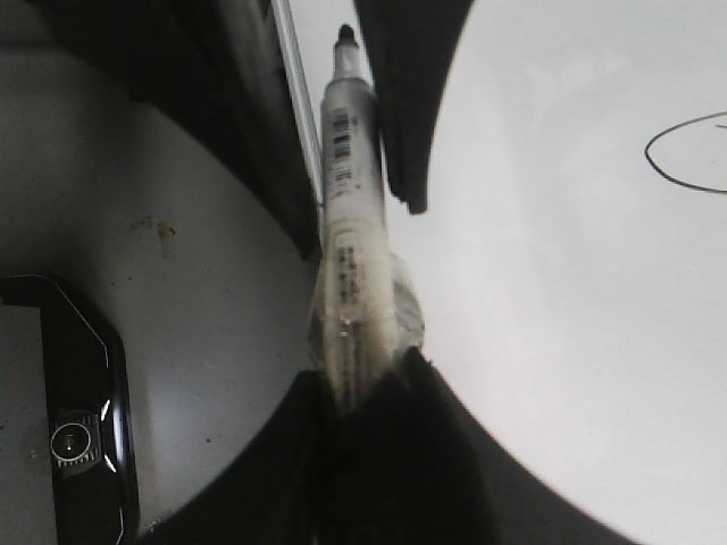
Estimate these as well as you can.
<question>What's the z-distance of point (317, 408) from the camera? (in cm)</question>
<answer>Approx. 9.6 centimeters.</answer>
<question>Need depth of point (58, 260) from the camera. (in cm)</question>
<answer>Approx. 99.5 centimeters.</answer>
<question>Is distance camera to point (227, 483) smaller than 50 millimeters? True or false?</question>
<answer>False.</answer>
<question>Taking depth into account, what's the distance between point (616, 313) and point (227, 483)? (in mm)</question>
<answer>Approx. 271 millimeters.</answer>
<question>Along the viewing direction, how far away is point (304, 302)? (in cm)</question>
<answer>Approx. 111.7 centimeters.</answer>
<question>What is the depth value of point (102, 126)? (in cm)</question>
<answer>Approx. 108.3 centimeters.</answer>
